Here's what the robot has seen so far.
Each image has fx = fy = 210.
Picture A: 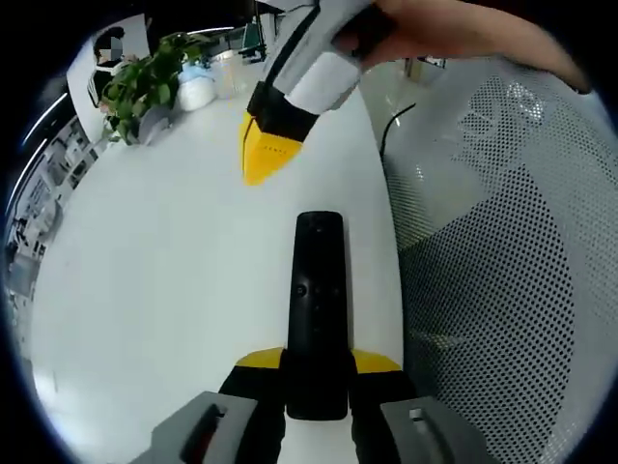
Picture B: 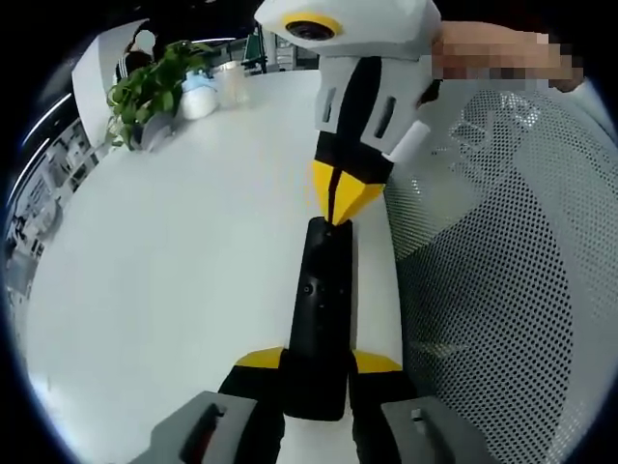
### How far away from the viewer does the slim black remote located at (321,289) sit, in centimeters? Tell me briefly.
It's 14.2 centimeters away.

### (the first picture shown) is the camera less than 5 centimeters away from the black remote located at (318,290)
no

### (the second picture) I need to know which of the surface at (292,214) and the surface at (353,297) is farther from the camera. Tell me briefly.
The more distant is the surface at (292,214).

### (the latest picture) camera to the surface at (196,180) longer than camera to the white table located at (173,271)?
yes

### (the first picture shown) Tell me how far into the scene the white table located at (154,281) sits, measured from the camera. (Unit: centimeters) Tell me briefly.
15.3 centimeters from the camera.

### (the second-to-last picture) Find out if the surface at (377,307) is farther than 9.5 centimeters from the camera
yes

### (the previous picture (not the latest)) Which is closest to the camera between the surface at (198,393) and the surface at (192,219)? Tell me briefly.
The surface at (198,393), by the look of it.

